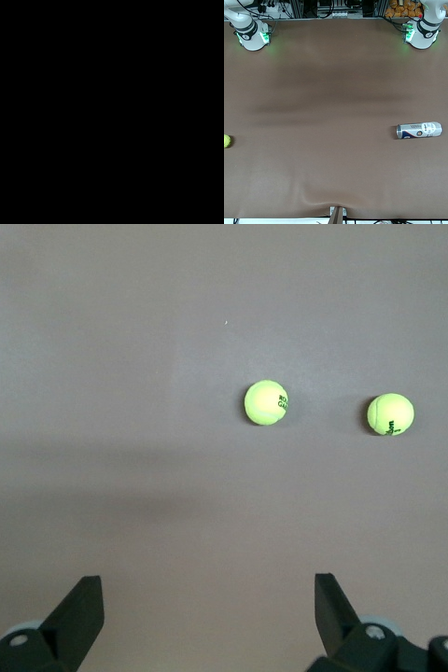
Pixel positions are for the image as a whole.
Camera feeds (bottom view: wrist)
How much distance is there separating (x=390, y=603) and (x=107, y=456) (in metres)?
0.562

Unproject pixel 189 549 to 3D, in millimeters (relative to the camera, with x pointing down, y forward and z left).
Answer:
(175, 617, 59)

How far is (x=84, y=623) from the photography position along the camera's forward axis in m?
0.133

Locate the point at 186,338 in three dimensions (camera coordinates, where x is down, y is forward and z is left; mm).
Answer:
(-176, 581, 59)

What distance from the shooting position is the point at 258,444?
1.975 ft

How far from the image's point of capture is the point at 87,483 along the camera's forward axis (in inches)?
23.66

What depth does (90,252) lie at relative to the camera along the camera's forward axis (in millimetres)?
563

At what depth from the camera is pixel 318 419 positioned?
0.600m

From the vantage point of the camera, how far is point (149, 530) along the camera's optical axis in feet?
2.008

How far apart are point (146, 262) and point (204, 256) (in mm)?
91

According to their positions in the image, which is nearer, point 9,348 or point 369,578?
point 9,348

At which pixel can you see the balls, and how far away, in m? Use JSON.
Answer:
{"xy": [266, 403], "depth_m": 0.535}

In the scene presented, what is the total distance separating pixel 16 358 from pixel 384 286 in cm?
60.3

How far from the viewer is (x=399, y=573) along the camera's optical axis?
0.633m

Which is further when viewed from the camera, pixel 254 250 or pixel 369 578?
pixel 369 578

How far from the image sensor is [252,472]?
1.990 feet

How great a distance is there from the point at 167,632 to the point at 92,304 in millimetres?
564
